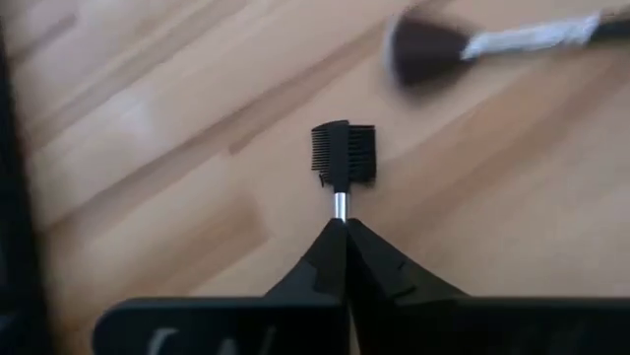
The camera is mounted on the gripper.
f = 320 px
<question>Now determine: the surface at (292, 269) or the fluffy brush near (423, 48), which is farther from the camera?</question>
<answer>The fluffy brush near (423, 48).</answer>
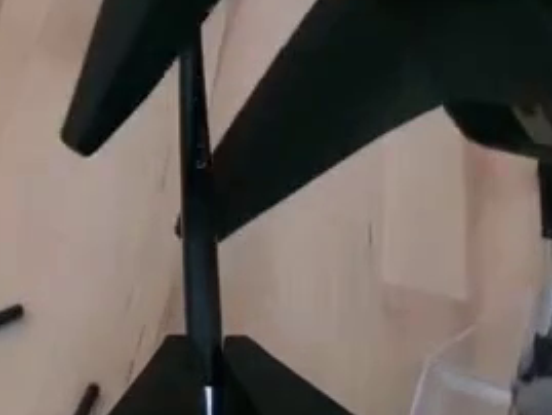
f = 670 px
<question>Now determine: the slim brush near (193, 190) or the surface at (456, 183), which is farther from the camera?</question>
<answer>The surface at (456, 183).</answer>
